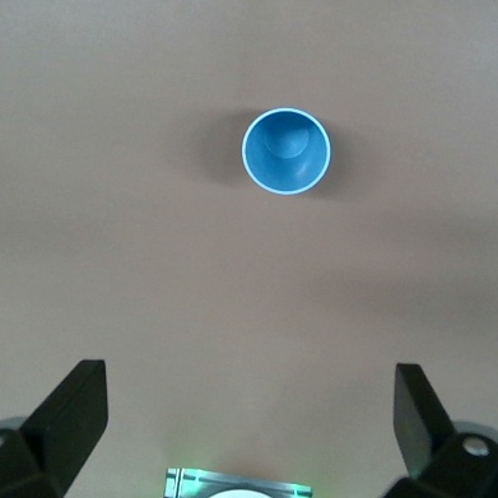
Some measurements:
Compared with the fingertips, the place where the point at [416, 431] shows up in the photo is lower.
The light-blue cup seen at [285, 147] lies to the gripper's right.
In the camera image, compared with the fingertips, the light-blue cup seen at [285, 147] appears higher.
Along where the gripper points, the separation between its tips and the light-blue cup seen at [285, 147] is 0.391 metres.
